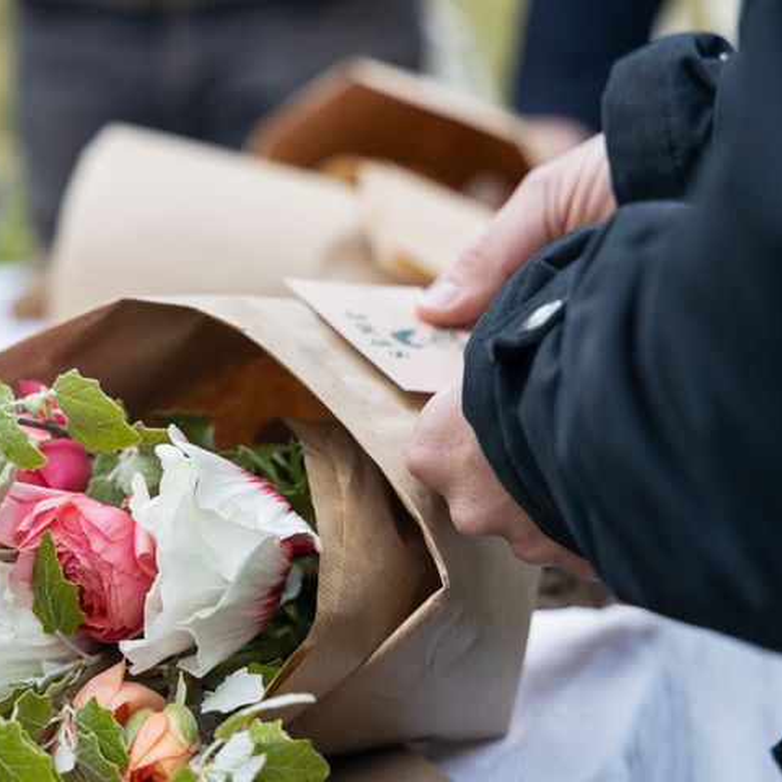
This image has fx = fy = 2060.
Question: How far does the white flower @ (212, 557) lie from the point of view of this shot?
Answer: 702 mm.

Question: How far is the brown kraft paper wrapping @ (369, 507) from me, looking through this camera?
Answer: 729 mm.

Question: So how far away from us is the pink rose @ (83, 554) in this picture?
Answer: 711 mm.

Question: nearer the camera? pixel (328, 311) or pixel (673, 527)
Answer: Pixel (673, 527).

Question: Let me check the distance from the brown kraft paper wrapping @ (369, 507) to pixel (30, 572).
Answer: 122 mm.

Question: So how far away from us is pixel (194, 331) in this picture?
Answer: 807 mm.

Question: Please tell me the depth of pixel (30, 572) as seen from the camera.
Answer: 721 mm.

